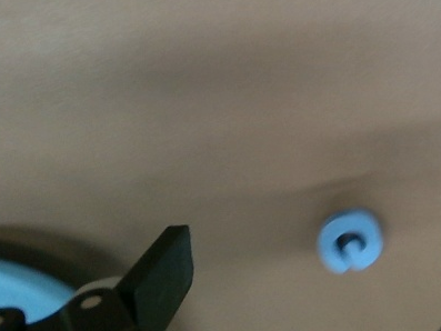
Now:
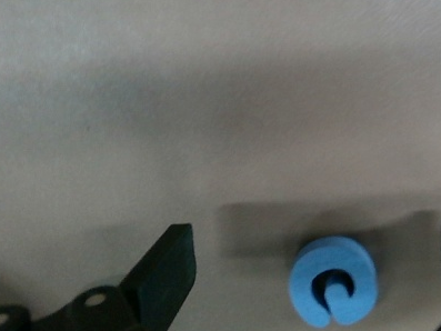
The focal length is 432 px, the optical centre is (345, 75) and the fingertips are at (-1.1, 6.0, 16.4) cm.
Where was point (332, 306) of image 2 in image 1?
[349, 257]
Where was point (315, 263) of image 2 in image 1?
[336, 229]
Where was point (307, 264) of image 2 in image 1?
[330, 231]
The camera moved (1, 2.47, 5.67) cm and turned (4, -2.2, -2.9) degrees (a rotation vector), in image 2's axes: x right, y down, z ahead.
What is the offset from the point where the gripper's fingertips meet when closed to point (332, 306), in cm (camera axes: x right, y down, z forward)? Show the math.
Same point in image 1: (349, 257)
Lens distortion: small
Corrected for the turn = (349, 257) rotated by (-4, 2.2, 2.9) degrees = (356, 294)
Disparity in x = 356 - 332 = 24 px
Pixels from centre = 356 - 345 = 11 px
Depth = (focal length * move right - pixels from centre * move ahead) / disparity = (432 * 1 - 11 * 5.67) / 24 = (432 - 62.37) / 24 = 369.63 / 24 = 15.4 cm
Right of the camera = (x - centre x) * depth / focal length = (332 - 345) * 15.4 / 432 = -0.5 cm
Down from the camera = (y - centre y) * depth / focal length = (306 - 75) * 15.4 / 432 = 8.2 cm
Offset = (right, down, depth) - fingertips = (-0.5, 8.2, 15.4) - (-1.1, 6.0, 16.4) = (0.6, 2.2, -1.0) cm
Would the fingertips close on that exact spot? no
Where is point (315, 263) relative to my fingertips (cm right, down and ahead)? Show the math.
Same point in image 1: (336, 229)
Lens distortion: small
Corrected for the turn = (336, 229) rotated by (-4, 2.2, 2.9) degrees = (344, 264)
Disparity in x = 344 - 315 = 29 px
Pixels from centre = 344 - 345 = -1 px
Depth = (focal length * move right - pixels from centre * move ahead) / disparity = (432 * 1 - (-1) * 5.67) / 29 = (432 - (-5.67)) / 29 = 437.67 / 29 = 15.1 cm
Right of the camera = (x - centre x) * depth / focal length = (315 - 345) * 15.1 / 432 = -1.0 cm
Down from the camera = (y - centre y) * depth / focal length = (263 - 75) * 15.1 / 432 = 6.6 cm
Offset = (right, down, depth) - fingertips = (-1.0, 6.6, 15.1) - (-1.1, 6.0, 16.4) = (0.1, 0.6, -1.3) cm
Would the fingertips close on that exact spot? yes
